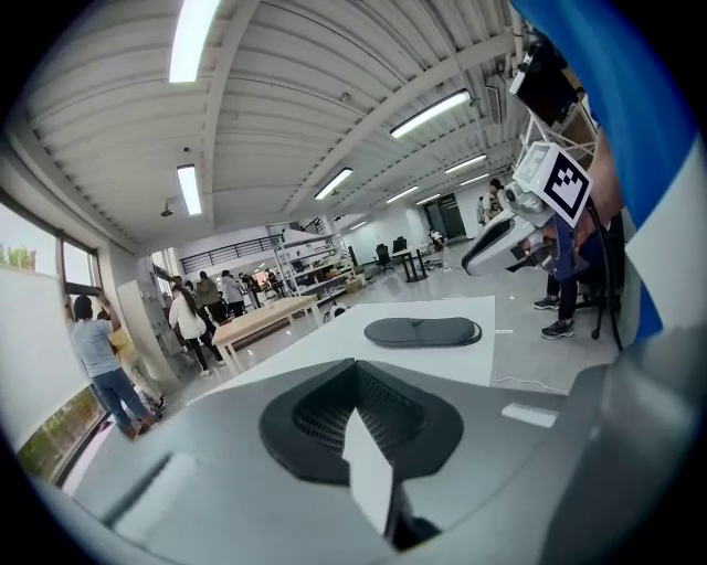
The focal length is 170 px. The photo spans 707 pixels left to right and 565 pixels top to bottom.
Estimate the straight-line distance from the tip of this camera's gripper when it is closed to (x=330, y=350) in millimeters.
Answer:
407

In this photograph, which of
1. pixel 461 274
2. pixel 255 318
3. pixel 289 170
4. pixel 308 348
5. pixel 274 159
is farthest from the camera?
pixel 461 274

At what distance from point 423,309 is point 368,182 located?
15.073 feet

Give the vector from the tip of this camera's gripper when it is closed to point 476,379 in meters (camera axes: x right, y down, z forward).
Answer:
(0.193, 0.109, 0.097)

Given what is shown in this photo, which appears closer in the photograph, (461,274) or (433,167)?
(461,274)

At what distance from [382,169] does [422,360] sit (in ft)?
14.650

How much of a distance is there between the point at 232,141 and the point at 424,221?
18.644ft

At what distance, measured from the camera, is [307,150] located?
2.236m

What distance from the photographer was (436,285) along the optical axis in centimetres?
312.7

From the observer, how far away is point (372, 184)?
14.296ft

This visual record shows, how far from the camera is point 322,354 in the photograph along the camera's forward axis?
1.519ft

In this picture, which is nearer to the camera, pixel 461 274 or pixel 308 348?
pixel 308 348

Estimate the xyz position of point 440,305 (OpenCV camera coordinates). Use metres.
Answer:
(0.295, 0.088, 0.515)

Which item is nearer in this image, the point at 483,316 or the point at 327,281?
the point at 483,316

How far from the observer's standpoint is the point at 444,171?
157.93 inches

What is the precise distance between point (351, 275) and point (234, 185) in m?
3.755

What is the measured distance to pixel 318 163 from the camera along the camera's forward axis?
2.726m

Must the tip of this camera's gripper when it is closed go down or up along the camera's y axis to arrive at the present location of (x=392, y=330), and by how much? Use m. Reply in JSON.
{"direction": "down", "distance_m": 0.078}

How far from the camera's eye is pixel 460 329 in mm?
317

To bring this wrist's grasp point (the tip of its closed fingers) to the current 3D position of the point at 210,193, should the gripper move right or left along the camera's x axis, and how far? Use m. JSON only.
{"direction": "left", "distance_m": 2.174}

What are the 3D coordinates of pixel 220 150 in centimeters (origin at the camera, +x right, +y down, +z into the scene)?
(-167.7, -164.0, 145.8)

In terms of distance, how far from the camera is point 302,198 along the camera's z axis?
3.550m

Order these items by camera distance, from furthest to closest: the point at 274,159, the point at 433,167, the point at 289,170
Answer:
the point at 433,167 → the point at 289,170 → the point at 274,159

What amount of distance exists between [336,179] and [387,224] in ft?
9.211

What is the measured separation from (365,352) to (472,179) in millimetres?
6943

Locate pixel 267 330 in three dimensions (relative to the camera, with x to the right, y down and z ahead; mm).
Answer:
(-1851, 1140, 3345)

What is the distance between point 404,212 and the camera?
5.086 metres
